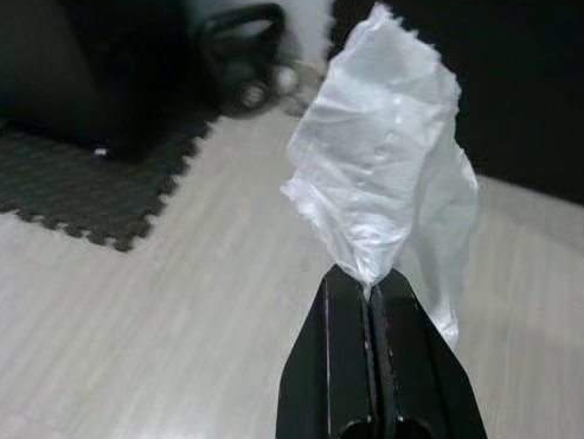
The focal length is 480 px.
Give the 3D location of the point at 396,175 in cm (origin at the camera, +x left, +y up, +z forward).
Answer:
(-2.2, 0.9, 10.1)

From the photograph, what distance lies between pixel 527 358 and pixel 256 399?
0.475 m

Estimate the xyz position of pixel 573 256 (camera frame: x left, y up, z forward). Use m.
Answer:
(-0.567, -0.076, 0.939)

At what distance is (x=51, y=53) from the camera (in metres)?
0.829

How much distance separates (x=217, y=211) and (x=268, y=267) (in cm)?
16.6

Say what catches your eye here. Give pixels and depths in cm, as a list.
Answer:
- crumpled white tissue [383,157]: 10.1 cm

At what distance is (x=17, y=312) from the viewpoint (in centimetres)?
87.3

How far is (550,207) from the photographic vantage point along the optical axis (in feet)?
3.255

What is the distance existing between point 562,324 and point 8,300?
0.998 m

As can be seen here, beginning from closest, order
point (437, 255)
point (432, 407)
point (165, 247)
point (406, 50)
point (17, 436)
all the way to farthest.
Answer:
point (432, 407), point (406, 50), point (437, 255), point (17, 436), point (165, 247)

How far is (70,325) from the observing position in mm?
861

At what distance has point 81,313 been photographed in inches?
34.32

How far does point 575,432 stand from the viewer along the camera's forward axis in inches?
30.30

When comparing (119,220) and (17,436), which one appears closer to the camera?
(17,436)

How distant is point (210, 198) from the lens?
1.010 metres

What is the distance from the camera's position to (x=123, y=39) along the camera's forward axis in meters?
0.880

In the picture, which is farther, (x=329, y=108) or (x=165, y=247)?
(x=165, y=247)

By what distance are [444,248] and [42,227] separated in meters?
0.983
